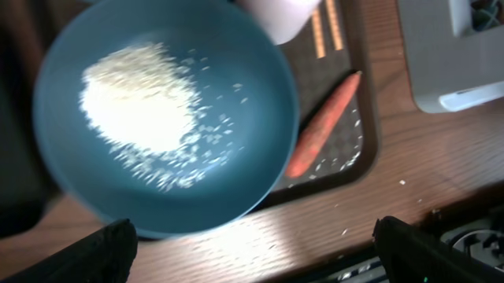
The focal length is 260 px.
The carrot lies, in relation to the blue plate @ (71, 189), on the right side of it in the image.
Considering only the image's vertical axis, the way the carrot lies from the blue plate @ (71, 189) is up.
